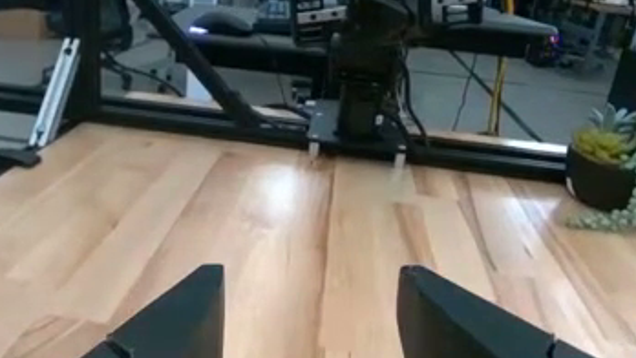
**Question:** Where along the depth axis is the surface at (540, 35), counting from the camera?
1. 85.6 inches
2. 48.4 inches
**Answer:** 2. 48.4 inches

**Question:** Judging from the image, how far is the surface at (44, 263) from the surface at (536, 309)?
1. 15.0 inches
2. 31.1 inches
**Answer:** 1. 15.0 inches

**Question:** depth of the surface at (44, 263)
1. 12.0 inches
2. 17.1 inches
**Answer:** 2. 17.1 inches

